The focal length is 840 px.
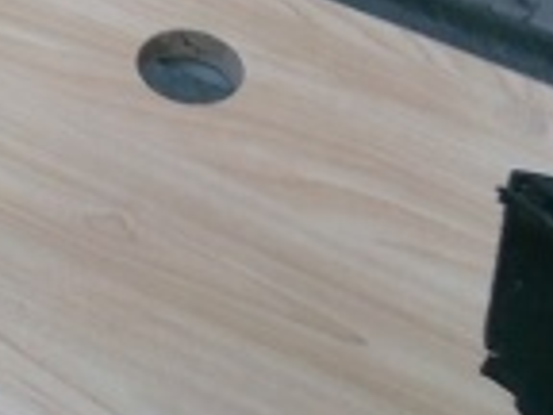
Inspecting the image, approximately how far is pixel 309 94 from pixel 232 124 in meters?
0.044

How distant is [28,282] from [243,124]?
0.121m

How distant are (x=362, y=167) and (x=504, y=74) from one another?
0.345 ft

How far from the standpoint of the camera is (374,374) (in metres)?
0.306

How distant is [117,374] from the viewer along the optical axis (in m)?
0.280

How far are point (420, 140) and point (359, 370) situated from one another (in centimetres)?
12.3

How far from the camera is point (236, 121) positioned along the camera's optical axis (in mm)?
366

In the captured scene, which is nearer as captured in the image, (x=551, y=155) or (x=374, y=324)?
(x=374, y=324)

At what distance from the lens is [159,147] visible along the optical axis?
0.345m

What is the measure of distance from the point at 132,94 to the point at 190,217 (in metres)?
0.069

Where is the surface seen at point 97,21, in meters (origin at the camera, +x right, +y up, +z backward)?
(-0.085, 0.088, -0.385)

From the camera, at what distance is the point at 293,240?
1.093 ft

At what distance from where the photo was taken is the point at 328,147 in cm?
36.8

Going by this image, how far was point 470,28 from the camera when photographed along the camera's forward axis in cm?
147.0

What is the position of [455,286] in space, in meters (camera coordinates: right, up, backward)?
(0.067, -0.030, -0.339)

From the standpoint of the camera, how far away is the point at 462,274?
343 mm

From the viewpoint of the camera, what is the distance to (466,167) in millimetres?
380

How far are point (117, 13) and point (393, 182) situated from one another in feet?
0.495

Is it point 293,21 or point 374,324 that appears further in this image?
point 293,21

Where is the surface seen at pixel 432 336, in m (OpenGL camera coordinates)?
(0.055, -0.047, -0.322)
